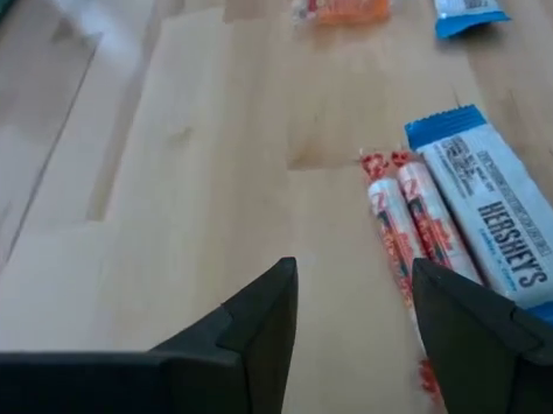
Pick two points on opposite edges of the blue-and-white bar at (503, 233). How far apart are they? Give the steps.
True size ≈ 3.1 cm
Opposite edges: (473, 253), (549, 205)
Size in the image = sqrt((549 - 473)^2 + (253 - 205)^2) = 90 px
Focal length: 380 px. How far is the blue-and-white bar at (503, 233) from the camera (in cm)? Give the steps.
Depth = focal length * true size / size in the image = 380 * 3.1 / 90 = 13.1 cm
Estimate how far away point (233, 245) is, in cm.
15.2
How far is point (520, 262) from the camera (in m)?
0.121
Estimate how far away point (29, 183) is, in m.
0.192
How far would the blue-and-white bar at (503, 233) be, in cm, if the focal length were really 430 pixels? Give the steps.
Depth = focal length * true size / size in the image = 430 * 3.1 / 90 = 14.8 cm
